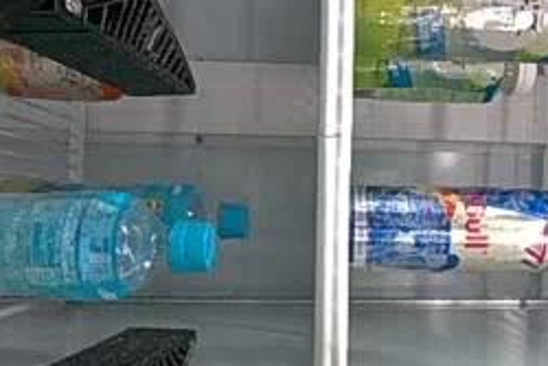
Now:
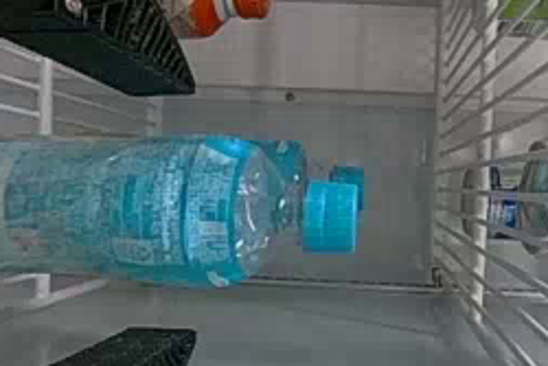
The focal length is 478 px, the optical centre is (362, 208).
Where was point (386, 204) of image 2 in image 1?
[284, 230]
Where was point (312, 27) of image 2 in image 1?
[216, 82]
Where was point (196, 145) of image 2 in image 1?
[89, 199]
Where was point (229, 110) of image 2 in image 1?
[144, 153]
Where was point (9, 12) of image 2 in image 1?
on the gripper
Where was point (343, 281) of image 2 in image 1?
[246, 297]
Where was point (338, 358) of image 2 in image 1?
[216, 354]
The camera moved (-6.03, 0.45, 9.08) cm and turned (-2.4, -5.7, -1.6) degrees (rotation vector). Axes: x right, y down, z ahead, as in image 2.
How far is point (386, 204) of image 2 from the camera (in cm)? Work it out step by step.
In image 1: (284, 230)
Lens distortion: small
With the camera's turn undone = (284, 230) rotated by (2.4, 5.7, 1.6) degrees = (332, 208)
Disparity in x = 332 - 386 = -54 px
Pixels from centre = 332 - 362 = -30 px
Depth = (focal length * move right - pixels from centre * move ahead) / disparity = (478 * (-6.03) - (-30) * 9.08) / (-54) = (-2882.34 - (-272.4)) / (-54) = -2609.94 / (-54) = 48.3 cm
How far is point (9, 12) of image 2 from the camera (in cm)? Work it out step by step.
In image 1: it moves with the camera, so can't triangulate
Depth ~ 10.5 cm
